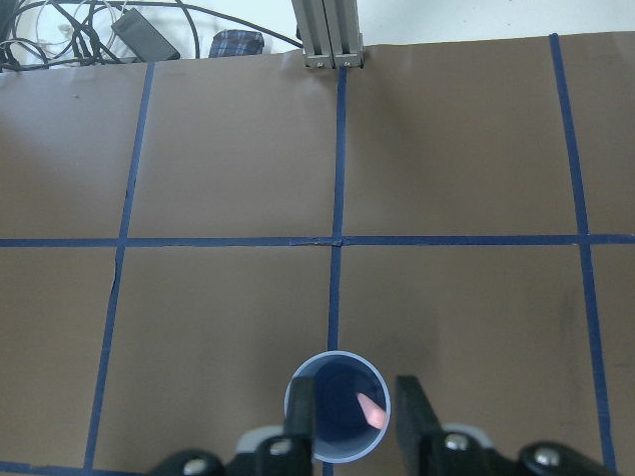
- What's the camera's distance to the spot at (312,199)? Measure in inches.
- Around 19.7 in.
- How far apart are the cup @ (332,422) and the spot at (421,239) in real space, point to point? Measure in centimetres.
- Around 19.7 cm, point to point.
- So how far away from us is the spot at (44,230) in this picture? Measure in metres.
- Close to 0.541 m.
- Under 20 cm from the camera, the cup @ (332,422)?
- nope
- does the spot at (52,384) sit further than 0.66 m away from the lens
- nope
